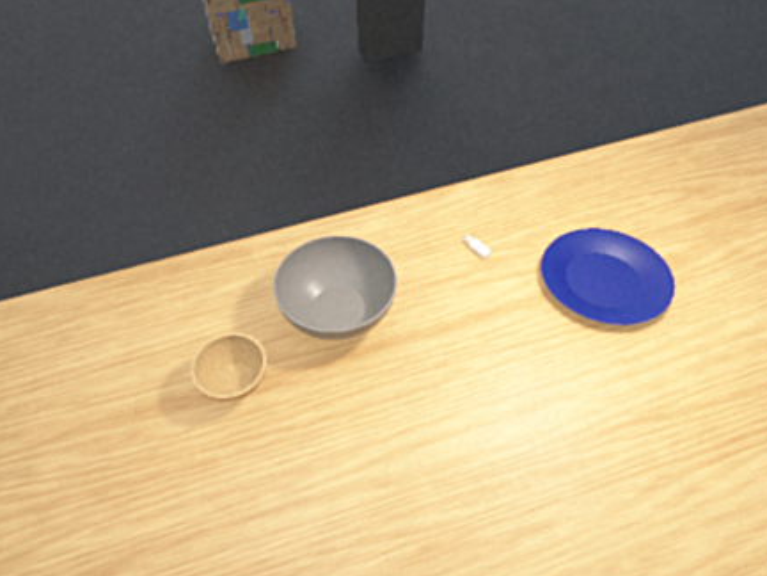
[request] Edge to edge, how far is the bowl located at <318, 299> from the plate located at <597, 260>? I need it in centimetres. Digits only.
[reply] 23.1
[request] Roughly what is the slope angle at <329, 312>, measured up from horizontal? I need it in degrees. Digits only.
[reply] 0
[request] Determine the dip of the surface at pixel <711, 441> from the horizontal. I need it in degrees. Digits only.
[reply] 0
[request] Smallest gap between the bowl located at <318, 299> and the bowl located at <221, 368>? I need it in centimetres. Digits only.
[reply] 4.9
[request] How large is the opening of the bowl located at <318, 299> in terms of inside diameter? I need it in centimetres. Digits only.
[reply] 17.5
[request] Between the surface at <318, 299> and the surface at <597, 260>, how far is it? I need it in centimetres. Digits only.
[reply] 44.6
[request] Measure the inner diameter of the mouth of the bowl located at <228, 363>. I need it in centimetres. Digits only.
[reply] 9.4
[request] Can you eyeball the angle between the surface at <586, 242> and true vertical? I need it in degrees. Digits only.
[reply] 70
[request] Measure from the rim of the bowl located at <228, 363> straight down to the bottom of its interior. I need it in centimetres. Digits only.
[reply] 4.0
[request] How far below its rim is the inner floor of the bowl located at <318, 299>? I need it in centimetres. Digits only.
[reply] 6.7
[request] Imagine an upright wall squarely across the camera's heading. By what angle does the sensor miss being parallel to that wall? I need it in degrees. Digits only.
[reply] 51
